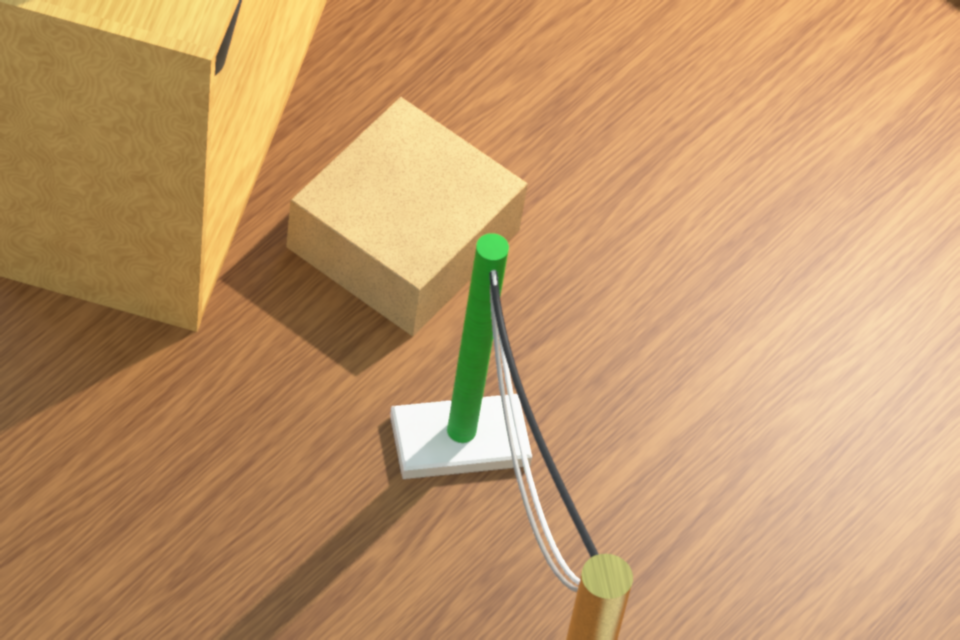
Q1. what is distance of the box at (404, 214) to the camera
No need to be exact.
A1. 8 feet.

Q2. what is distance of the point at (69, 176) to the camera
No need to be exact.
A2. 8 feet.

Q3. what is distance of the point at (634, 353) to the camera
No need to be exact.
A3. 8 feet.

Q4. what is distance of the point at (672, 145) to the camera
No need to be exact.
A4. 9 feet.

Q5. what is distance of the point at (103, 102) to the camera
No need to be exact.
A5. 8 feet.

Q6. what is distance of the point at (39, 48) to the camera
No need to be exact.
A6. 8 feet.

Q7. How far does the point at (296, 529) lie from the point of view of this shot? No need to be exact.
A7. 8 feet.

